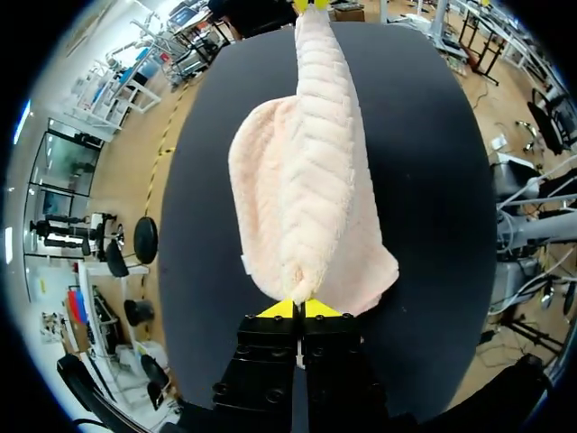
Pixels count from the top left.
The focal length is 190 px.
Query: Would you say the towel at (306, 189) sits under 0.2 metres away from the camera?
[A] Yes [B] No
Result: [A] Yes
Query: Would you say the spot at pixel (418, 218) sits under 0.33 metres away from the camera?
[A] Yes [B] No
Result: [A] Yes
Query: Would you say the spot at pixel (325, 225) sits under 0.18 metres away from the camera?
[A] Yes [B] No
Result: [A] Yes
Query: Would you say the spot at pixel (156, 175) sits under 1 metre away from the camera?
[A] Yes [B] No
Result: [B] No
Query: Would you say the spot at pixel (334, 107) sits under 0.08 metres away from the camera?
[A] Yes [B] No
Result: [B] No
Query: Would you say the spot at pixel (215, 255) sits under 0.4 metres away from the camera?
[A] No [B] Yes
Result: [B] Yes
